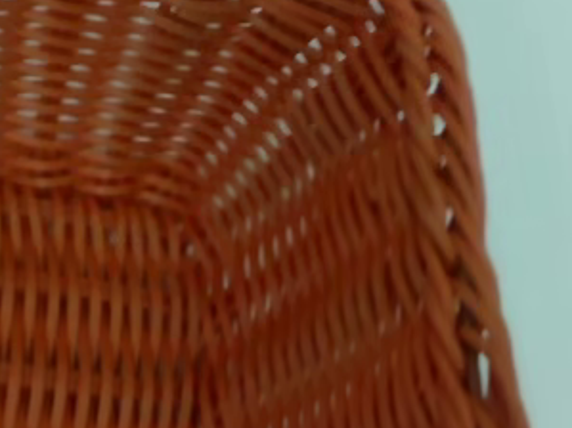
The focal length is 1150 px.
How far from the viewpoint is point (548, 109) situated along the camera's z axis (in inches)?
16.54

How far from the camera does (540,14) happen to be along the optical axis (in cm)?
43.1

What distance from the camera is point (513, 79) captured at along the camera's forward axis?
42.0 centimetres

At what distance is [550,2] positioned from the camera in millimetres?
434

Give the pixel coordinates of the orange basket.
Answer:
[67,299]
